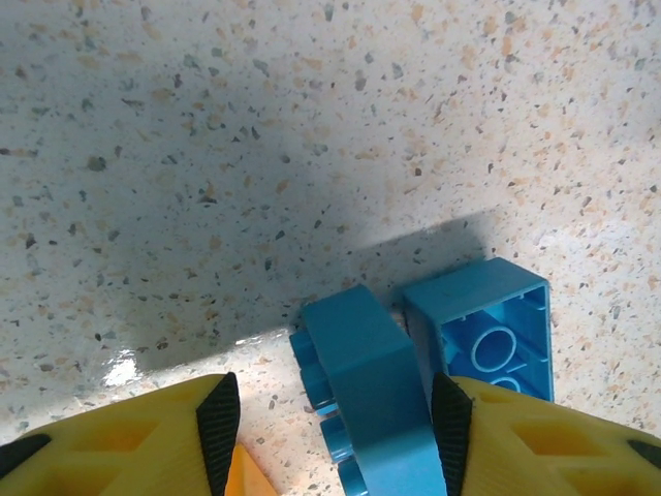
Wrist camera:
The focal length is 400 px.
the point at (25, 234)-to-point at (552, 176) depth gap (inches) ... 1.2
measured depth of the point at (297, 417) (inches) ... 4.7
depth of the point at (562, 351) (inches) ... 5.5
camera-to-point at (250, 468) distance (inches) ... 4.4
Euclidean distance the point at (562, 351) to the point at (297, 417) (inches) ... 3.7
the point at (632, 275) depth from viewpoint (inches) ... 5.4
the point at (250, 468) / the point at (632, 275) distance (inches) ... 5.5
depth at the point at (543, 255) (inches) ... 4.9
